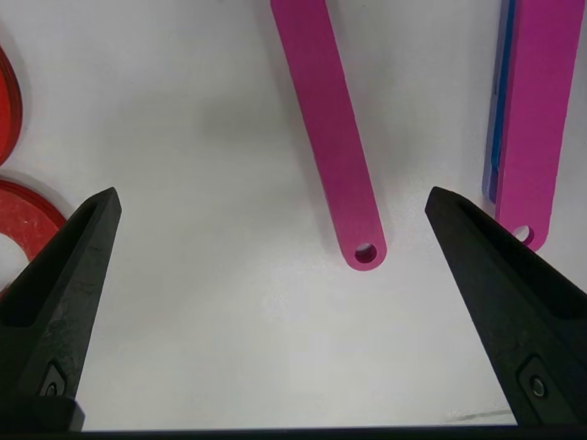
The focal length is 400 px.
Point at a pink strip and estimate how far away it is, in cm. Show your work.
Location: (343, 162)
Edges: (309, 138), (355, 125)
Apparent size = √((355 − 309)² + (138 − 125)²) = 48 px
Actual size ≈ 1.8 cm
Depth = focal length × actual size / apparent size = 400 × 1.8 / 48 = 15.0 cm
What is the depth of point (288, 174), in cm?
16.0
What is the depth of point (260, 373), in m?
0.195
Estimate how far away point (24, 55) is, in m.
0.146
